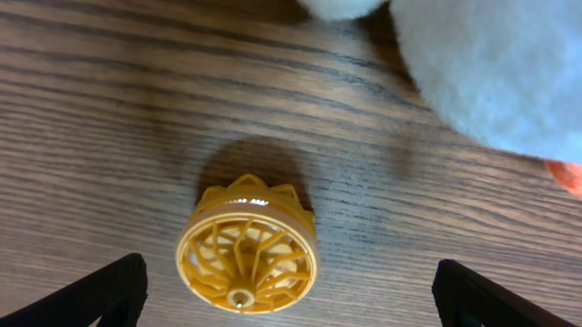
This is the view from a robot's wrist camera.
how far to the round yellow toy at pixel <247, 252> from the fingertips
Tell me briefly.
The gap is 1.5 centimeters.
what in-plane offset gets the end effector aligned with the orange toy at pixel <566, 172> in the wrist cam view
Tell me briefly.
The move is 7.9 centimeters right and 3.4 centimeters up.
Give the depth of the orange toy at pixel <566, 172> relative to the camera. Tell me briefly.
8.3 centimeters from the camera.
